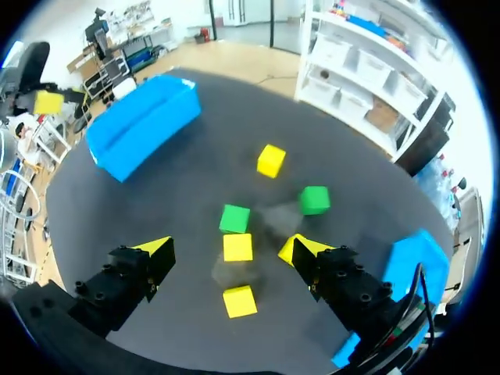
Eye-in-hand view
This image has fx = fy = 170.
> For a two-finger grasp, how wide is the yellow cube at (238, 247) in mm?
31
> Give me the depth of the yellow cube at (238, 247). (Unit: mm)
167
